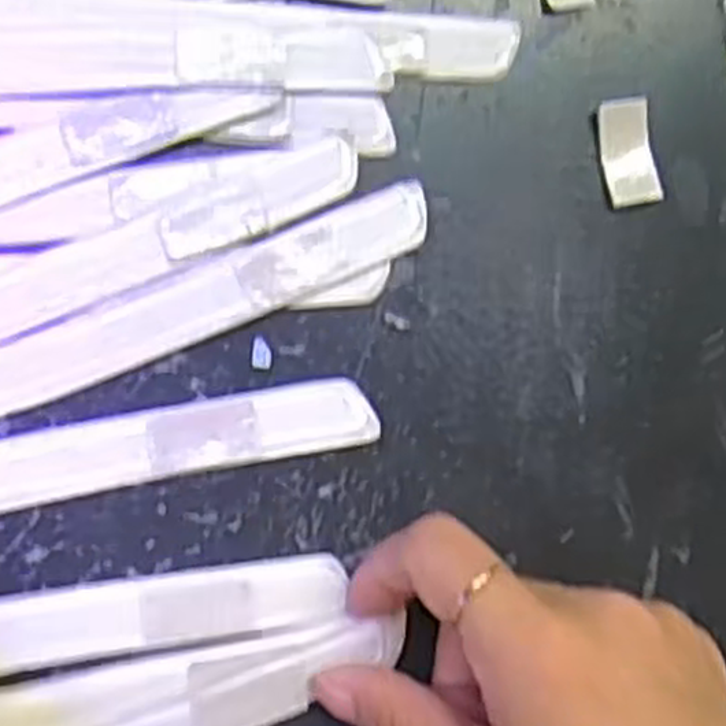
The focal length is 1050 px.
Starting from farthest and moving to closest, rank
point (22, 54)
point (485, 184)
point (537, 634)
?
point (485, 184) → point (22, 54) → point (537, 634)

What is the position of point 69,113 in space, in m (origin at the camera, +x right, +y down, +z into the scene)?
(-0.080, -0.068, 0.281)

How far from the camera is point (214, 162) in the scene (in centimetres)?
29.1

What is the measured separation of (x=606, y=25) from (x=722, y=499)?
147 millimetres

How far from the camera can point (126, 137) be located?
285 millimetres

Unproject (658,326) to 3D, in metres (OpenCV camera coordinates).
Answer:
(0.089, -0.011, 0.322)

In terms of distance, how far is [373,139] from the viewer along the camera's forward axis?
30.2 cm

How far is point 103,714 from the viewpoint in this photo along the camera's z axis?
28.9cm

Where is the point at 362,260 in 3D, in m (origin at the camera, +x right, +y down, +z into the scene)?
(0.000, -0.029, 0.300)

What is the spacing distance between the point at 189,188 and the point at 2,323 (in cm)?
6.3

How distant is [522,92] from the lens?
313 millimetres

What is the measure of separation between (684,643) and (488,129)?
0.150 m

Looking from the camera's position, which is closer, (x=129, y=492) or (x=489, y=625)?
(x=489, y=625)

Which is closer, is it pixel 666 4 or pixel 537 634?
pixel 537 634

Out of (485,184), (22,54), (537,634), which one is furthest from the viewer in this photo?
(485,184)

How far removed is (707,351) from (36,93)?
0.691 feet

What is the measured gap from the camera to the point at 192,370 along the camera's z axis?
295 mm

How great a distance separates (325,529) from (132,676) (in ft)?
0.215

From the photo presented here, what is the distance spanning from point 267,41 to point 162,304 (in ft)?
0.261

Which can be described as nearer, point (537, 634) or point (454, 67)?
point (537, 634)

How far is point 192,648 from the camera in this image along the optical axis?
0.293 meters

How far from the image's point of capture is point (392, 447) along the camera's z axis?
307mm

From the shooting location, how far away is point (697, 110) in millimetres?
325
